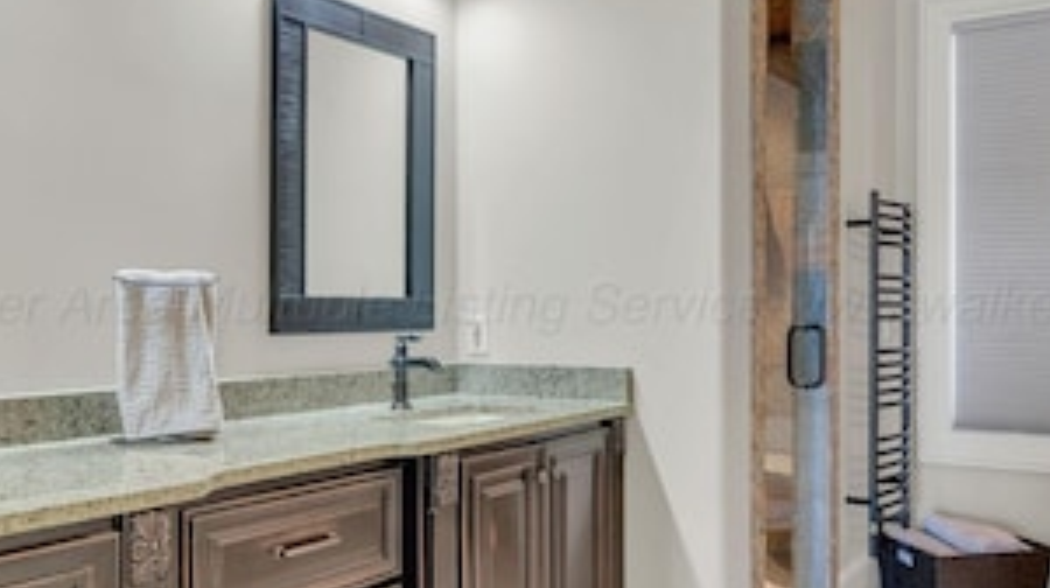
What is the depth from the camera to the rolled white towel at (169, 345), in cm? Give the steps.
Opposite edges: (166, 270), (171, 441)
Actual span parallel to the image plane ≈ 35.4 cm
Span in the image = √((171 - 166)² + (441 - 270)²) = 171 px
Focal length ≈ 980 px
Distance = focal length · actual span / span in the image = 980 · 35.4 / 171 = 202.9 cm
